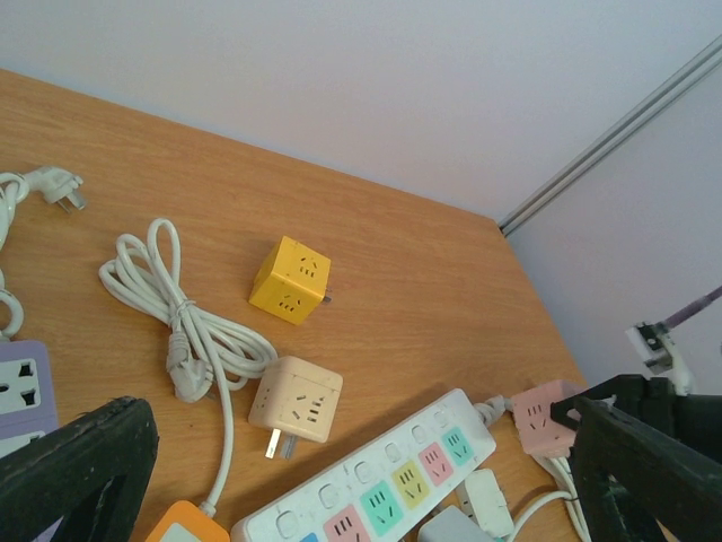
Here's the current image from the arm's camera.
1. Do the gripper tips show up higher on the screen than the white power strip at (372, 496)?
yes
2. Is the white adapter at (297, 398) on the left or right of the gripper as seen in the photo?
left
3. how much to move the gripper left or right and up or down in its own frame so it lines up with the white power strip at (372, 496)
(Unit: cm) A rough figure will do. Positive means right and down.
(1, 26)
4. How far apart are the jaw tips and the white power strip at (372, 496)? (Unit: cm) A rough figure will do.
32
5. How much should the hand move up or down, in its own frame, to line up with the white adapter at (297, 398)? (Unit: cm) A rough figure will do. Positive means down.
17
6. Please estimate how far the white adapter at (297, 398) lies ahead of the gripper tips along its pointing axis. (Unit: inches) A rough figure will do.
8
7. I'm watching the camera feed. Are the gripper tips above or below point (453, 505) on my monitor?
above
